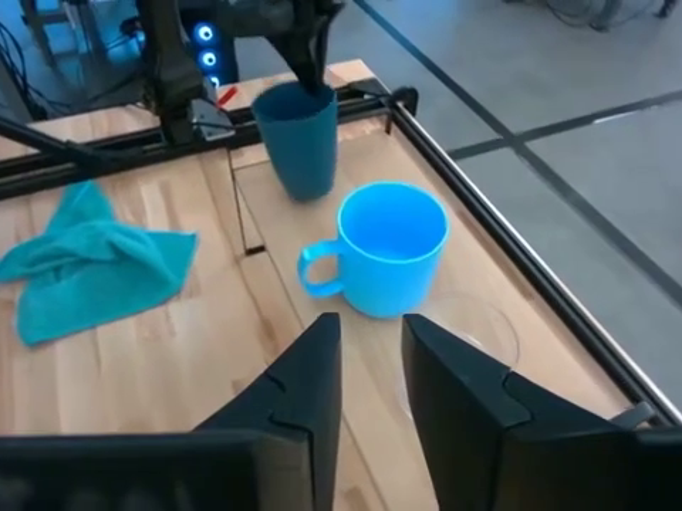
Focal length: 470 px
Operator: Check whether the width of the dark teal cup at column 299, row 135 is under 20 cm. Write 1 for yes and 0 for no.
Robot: 1
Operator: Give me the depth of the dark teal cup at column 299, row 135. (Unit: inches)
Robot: Looks like 16.6 in.
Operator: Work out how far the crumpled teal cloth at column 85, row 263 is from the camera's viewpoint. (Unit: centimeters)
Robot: Maybe 60.9 cm.
